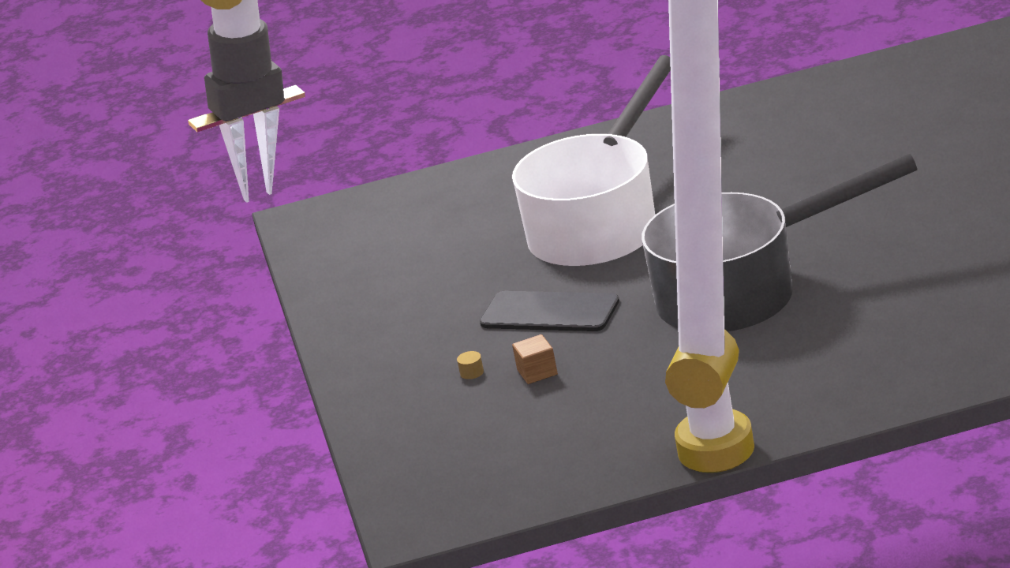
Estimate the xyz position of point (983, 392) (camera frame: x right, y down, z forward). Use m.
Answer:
(0.527, 0.119, 3.229)

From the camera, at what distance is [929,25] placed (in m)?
5.834

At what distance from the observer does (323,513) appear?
4687 millimetres

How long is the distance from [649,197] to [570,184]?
5.61 inches

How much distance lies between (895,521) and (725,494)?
4.149 ft

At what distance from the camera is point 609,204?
3.592m

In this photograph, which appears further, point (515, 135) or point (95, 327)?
point (515, 135)

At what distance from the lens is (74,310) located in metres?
5.422

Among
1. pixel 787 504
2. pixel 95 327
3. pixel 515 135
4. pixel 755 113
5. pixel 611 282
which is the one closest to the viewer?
pixel 611 282

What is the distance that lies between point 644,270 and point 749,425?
1.457 feet

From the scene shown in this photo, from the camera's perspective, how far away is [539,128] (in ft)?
18.821

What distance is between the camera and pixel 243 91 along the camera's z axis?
3135 mm

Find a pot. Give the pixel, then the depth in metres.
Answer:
(756,237), 3.539 metres

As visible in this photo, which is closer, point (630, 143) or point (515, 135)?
point (630, 143)

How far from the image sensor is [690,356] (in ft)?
10.241

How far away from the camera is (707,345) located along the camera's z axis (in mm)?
3119

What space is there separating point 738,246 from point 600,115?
220.4cm

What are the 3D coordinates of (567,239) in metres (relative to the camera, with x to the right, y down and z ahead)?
(0.077, -0.055, 3.614)
